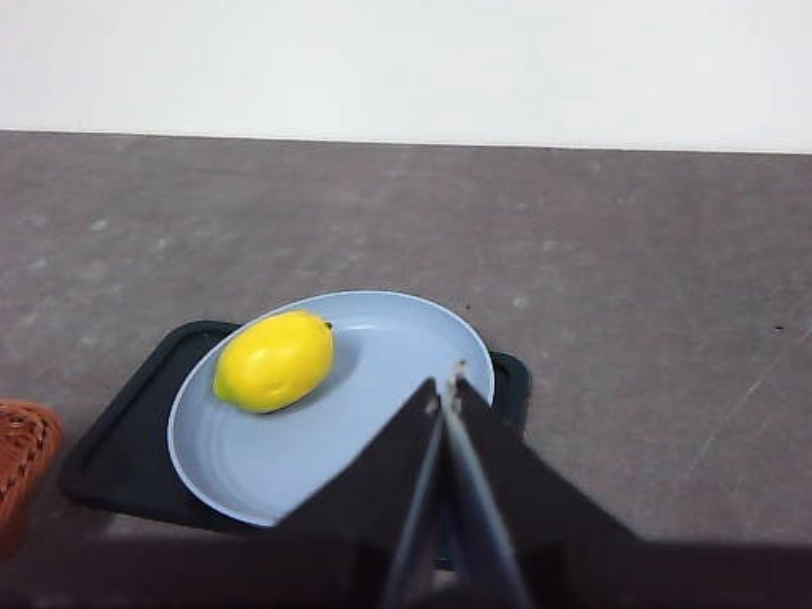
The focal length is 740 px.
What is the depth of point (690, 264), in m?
0.601
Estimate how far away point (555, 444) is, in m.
0.454
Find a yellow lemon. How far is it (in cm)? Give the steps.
Position in the image: (274, 360)
Edge pixels: (214, 393), (332, 334)
Size in the image = √((332 - 214)² + (393 - 334)²) = 132 px
Physical size ≈ 7.9 cm
Depth = focal length · physical size / size in the image = 740 · 7.9 / 132 = 44.3 cm
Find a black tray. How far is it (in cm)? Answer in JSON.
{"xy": [130, 429], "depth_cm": 47.5}
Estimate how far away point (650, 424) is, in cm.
46.2
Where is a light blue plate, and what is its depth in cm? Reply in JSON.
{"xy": [383, 354], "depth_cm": 51.0}
